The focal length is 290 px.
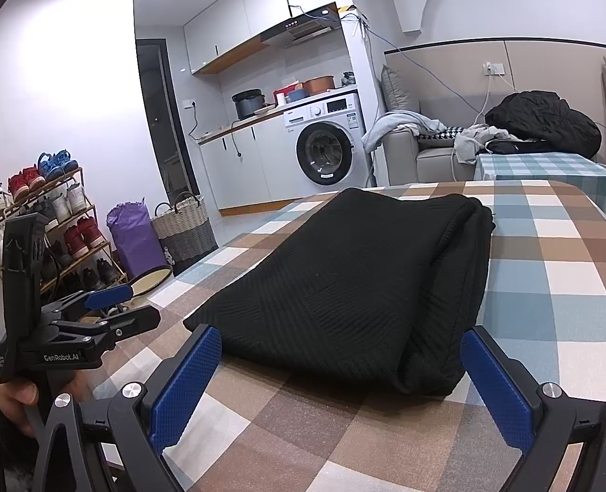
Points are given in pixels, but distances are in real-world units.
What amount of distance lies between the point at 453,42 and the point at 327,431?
282.5 cm

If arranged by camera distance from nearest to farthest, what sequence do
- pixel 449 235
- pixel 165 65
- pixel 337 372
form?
pixel 337 372, pixel 449 235, pixel 165 65

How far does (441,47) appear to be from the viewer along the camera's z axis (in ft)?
6.230

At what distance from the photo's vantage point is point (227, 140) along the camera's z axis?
9.387 feet

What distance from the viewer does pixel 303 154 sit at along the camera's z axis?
2.299m

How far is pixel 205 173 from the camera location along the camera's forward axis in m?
3.199

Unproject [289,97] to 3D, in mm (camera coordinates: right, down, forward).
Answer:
(-154, -1330, 2377)

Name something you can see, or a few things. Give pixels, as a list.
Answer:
- shoe rack (64, 225)

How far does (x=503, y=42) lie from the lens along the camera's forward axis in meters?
1.578

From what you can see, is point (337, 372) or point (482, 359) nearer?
point (482, 359)

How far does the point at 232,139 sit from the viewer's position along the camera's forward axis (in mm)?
2821

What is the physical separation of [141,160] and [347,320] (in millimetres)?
2226

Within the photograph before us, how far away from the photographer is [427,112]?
2.175 metres

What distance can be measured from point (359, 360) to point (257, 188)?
284.8cm

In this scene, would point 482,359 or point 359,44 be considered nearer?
point 482,359

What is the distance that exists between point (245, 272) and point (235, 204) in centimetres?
285.0

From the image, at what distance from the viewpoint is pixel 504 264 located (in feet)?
0.870

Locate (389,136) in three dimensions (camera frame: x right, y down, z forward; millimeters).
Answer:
(538, -705, 1710)
